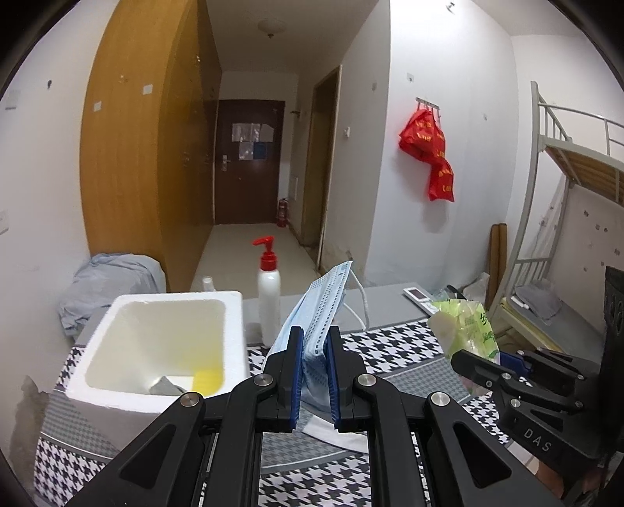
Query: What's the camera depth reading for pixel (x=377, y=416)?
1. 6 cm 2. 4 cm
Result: 1.
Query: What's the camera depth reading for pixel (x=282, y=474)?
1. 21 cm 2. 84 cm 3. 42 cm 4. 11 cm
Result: 1.
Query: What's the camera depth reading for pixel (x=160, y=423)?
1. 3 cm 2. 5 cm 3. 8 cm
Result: 2.
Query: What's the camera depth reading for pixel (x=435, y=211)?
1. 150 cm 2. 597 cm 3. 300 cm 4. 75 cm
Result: 1.
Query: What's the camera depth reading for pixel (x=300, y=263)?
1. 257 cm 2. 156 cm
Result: 1.
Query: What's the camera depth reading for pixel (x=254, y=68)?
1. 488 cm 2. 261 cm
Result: 2.
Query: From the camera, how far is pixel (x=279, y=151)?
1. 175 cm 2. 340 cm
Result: 2.
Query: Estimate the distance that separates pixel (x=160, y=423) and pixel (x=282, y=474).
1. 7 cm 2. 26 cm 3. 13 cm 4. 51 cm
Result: 2.
